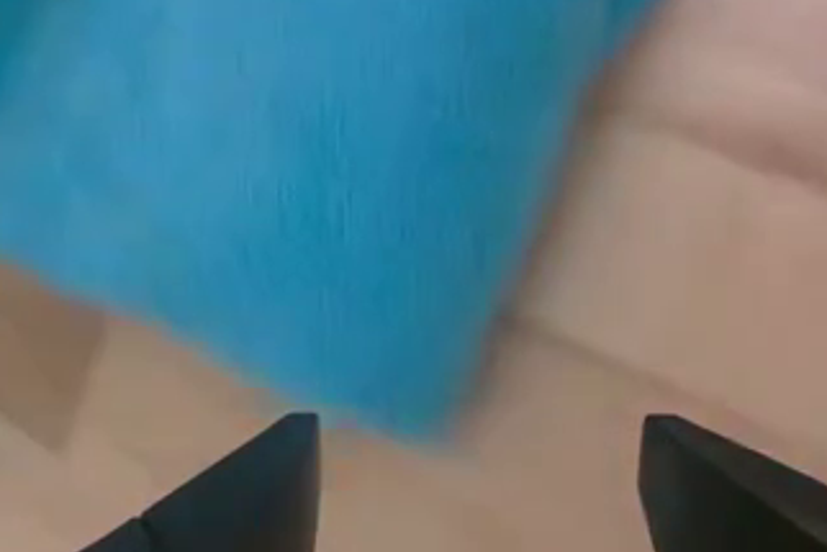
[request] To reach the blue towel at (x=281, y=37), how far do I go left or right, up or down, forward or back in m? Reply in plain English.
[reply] For the jaws to reach the blue towel at (x=281, y=37), they need to travel 0.033 meters to the left, 0.047 meters up and 0.069 meters forward.
